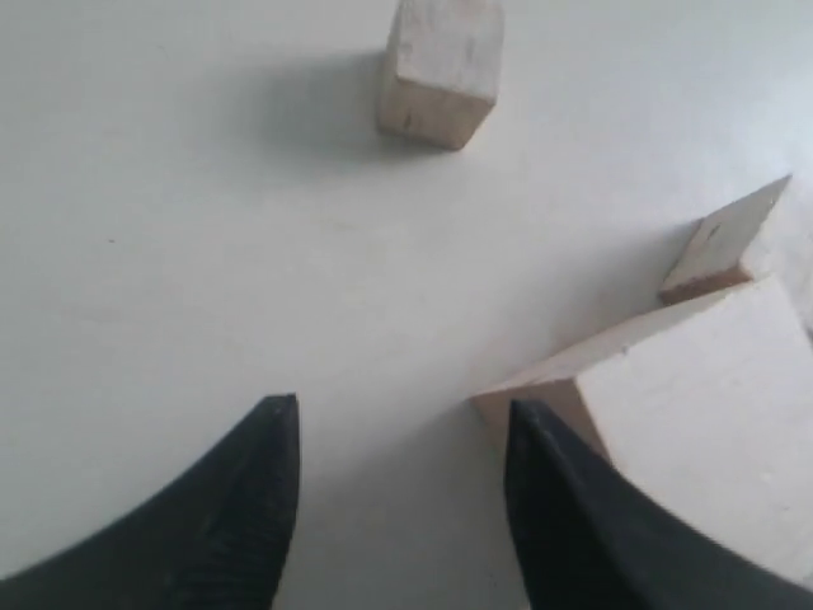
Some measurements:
What is the depth value of the smallest pale cube at <445, 47> in centimetres?

Approx. 23 cm.

how far the largest pale wood cube at <690, 394> from gripper fingers
In centimetres, please.

Approx. 10 cm.

Do the fingers need to come up or go down in the wrist cam's view to aim at the smallest pale cube at <445, 47>?

Up.

Does aligning the hand with the smallest pale cube at <445, 47> involve moving right?

Yes.

